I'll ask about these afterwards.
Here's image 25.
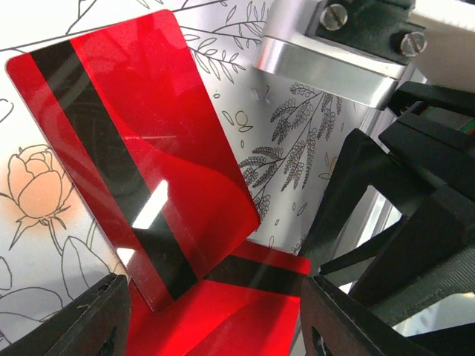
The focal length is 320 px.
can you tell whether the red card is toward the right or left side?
left
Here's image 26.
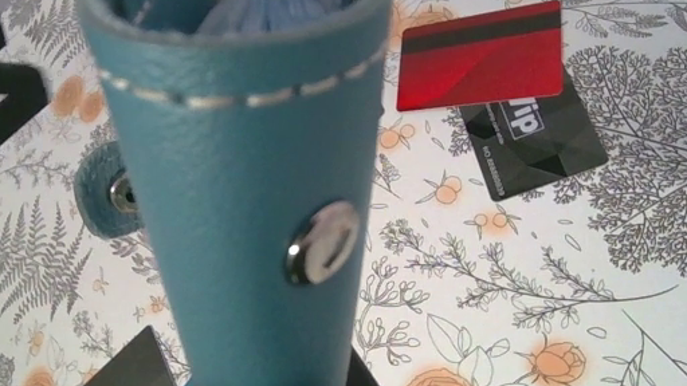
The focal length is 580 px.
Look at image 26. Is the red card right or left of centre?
right
